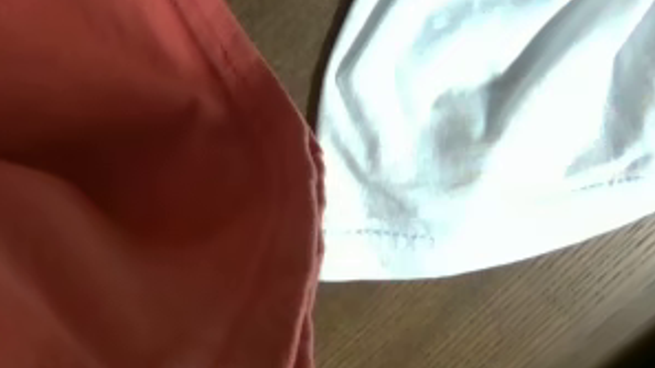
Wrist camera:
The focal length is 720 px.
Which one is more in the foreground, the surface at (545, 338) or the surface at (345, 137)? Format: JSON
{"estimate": "surface at (345, 137)"}
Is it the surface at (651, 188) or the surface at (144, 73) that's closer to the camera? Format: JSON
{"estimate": "surface at (144, 73)"}
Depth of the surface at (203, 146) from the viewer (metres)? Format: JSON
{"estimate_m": 0.195}
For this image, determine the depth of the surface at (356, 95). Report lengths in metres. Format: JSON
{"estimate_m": 0.243}
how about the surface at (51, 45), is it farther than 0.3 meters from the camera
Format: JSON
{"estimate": false}
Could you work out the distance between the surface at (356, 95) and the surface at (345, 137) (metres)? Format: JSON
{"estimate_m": 0.015}
